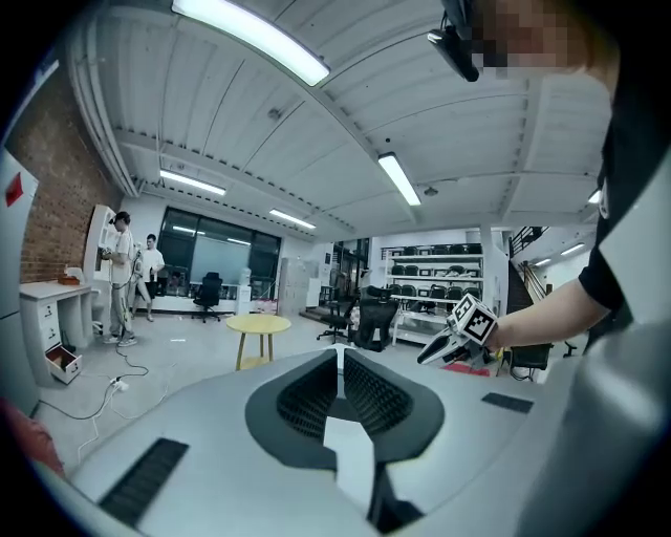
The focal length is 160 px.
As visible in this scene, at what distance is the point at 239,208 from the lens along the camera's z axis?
378.6 centimetres

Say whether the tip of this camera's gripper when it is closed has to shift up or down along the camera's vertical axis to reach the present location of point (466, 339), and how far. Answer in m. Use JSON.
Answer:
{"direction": "down", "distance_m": 0.094}

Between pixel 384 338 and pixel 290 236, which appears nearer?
pixel 384 338

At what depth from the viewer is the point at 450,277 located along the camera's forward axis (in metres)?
2.699

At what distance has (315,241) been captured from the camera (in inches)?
213.17

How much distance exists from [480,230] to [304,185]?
3.789 meters

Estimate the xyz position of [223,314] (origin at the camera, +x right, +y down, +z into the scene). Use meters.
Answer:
(-3.065, 1.160, 3.631)

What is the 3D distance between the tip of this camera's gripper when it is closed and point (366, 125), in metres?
2.178

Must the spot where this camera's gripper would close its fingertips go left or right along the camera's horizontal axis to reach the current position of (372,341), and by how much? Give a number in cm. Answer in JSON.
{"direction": "right", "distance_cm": 43.4}

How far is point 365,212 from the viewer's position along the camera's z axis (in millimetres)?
3671

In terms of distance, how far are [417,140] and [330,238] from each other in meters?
3.969

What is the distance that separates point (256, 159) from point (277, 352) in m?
3.075

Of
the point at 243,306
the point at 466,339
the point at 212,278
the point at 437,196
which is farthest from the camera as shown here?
the point at 243,306

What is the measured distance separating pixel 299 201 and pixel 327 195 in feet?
2.202

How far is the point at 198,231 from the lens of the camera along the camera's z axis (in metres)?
3.379

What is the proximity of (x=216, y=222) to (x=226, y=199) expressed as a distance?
902mm

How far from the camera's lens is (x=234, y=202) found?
137.39 inches

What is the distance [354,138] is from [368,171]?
92.0 cm

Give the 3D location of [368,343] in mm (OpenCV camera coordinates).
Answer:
(386, 929, 1901)

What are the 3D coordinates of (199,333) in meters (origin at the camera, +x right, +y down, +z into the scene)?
(-2.549, 1.145, 2.254)

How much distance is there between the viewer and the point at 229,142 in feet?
5.262

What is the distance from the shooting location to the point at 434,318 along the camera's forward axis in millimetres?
2864

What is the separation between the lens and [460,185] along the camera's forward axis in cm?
205.3

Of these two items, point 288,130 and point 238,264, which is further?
point 238,264

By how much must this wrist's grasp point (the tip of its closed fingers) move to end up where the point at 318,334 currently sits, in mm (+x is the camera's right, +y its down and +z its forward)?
(-454, 1355, 3259)

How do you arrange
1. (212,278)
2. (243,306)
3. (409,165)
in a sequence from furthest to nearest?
(243,306)
(212,278)
(409,165)
